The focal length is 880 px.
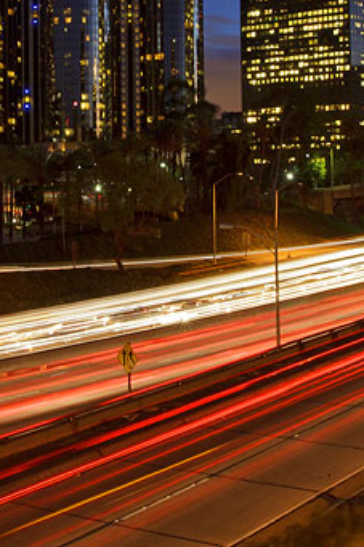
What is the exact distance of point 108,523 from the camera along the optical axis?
1787cm

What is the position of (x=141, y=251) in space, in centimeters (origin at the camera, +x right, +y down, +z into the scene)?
(-310, -178, 6825)

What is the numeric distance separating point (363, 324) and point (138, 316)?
11342 millimetres

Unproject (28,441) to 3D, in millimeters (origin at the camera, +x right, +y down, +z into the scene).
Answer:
(-3827, 4123, 22692)

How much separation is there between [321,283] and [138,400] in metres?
30.5

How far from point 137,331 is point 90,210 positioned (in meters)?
29.6

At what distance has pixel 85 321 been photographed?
43.6m

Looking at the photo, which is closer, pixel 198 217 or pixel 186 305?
pixel 186 305

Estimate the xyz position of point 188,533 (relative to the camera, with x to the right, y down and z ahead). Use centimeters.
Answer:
(13, 481, 1733)

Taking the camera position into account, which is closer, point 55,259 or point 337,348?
point 337,348

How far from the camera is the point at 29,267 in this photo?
58.5 metres

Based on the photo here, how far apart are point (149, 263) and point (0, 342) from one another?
2574 cm

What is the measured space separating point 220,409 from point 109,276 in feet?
106

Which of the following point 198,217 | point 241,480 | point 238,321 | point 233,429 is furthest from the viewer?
point 198,217

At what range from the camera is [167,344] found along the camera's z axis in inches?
1492

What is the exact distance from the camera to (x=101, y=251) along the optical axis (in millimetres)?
67464

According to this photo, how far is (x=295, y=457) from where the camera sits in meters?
21.9

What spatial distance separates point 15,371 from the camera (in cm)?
3366

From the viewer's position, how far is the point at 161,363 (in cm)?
3452

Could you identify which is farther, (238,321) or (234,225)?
(234,225)

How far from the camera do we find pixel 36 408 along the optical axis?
92.7ft

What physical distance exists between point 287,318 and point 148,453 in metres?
22.0

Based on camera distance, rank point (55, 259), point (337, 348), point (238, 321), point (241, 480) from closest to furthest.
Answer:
point (241, 480) < point (337, 348) < point (238, 321) < point (55, 259)
